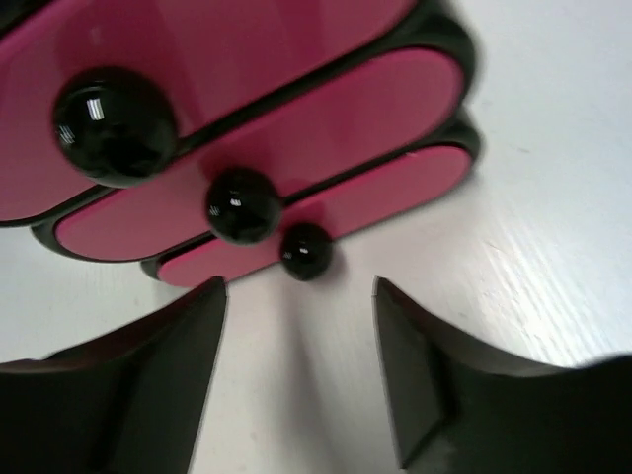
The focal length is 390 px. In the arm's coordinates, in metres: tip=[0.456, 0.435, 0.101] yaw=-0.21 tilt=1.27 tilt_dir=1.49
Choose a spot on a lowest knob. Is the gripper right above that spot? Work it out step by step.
Lowest knob: at (304, 252)
Where the gripper would land: (353, 317)
Offset right in the picture: about -0.015 m
Offset up in the picture: about 0.028 m
Picture right, in the arm's axes = (cos(yaw), sin(yaw)) = (cos(-0.21), sin(-0.21)) = (0.978, -0.208)
Picture up, in the arm's axes = (-sin(yaw), cos(yaw)) = (0.208, 0.978)
Move = offset right * picture right + offset up * picture up = -0.015 * (0.978, -0.208) + 0.028 * (0.208, 0.978) = (-0.009, 0.031) m
New position = tip + move = (0.456, 0.435) + (-0.009, 0.031) = (0.447, 0.466) m
Distance to move = sqrt((-0.009)^2 + 0.031^2) = 0.032 m
Lined up (within 0.02 m)? 0.032 >= 0.02, so no
